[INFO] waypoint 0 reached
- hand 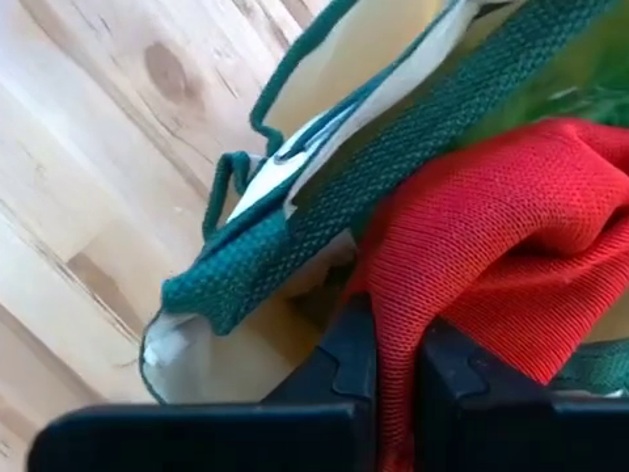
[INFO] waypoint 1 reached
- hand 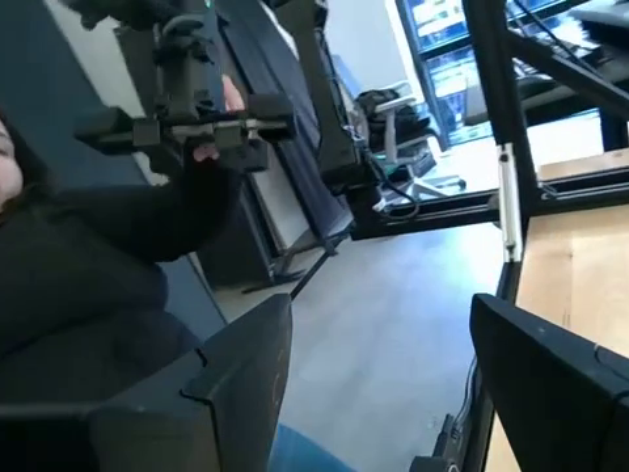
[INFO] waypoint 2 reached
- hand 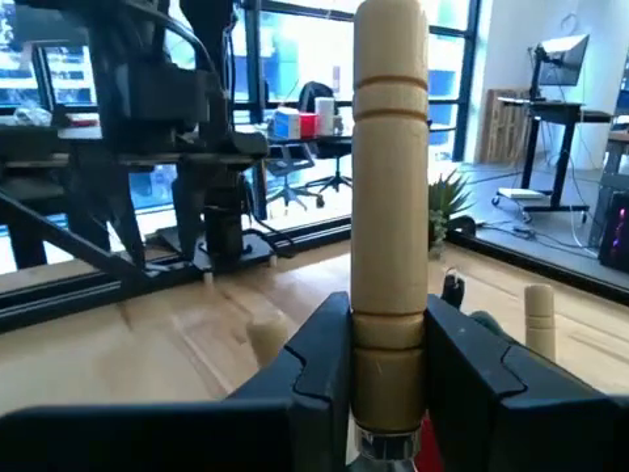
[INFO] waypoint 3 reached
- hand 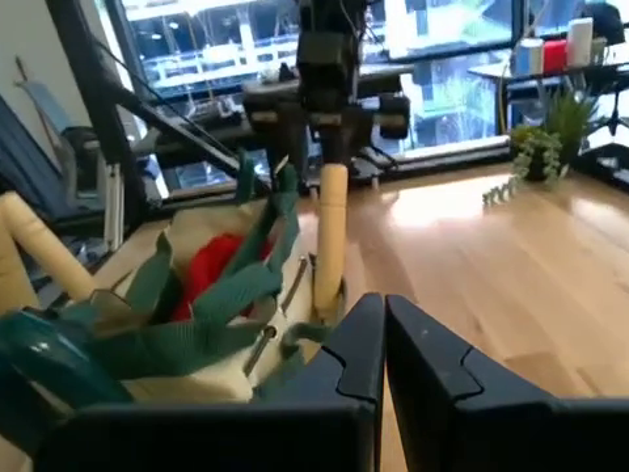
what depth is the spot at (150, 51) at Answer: 347.6 cm.
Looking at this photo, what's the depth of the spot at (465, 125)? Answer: It's 346.0 cm away.
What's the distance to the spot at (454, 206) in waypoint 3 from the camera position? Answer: 59.7 cm.
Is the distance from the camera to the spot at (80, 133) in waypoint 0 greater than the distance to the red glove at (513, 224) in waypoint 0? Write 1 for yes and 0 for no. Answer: 1
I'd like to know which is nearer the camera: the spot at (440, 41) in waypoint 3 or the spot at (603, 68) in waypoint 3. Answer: Looks like the spot at (603, 68) in waypoint 3.
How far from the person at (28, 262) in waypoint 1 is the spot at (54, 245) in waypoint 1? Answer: 3.3 cm
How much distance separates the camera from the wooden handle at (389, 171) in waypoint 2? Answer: Maybe 8.8 cm.
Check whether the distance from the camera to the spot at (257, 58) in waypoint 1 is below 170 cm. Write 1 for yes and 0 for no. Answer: 0
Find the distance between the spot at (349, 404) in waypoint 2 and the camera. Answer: Maybe 8.9 cm.
